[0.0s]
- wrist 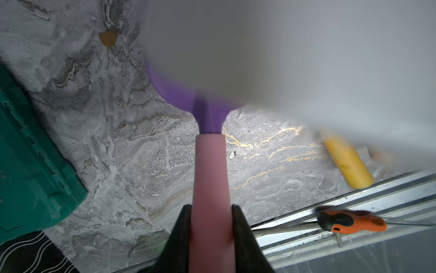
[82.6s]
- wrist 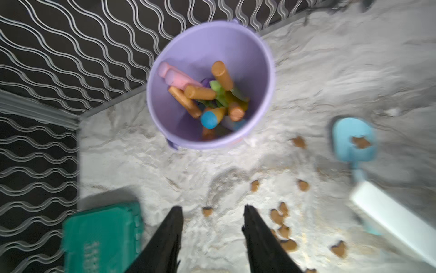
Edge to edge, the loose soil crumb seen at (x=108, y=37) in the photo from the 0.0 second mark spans 0.023 m.
